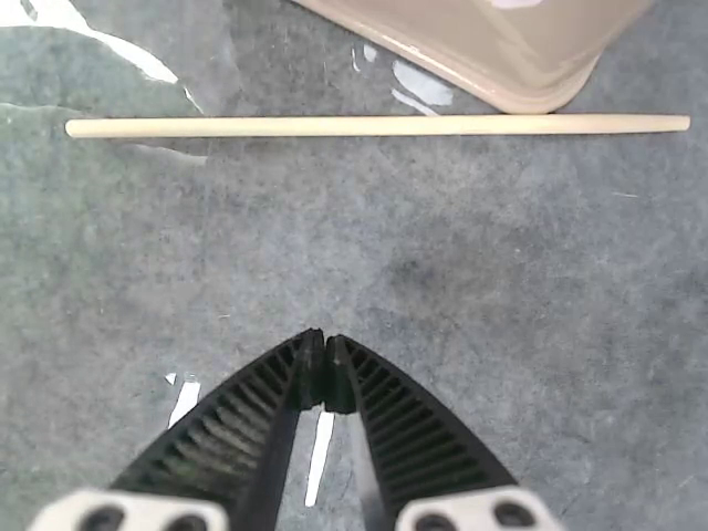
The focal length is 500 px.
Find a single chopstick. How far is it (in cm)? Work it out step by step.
Pixel: (376, 126)
Edge pixels: (65, 129), (689, 123)
Apparent span = sqrt((689 - 65)**2 + (129 - 123)**2) = 624 px
Real span ~ 19.7 cm
Depth = focal length * real span / apparent span = 500 * 19.7 / 624 = 15.8 cm
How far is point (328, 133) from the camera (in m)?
0.161
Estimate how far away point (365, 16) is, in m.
0.160
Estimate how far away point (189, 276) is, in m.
0.167
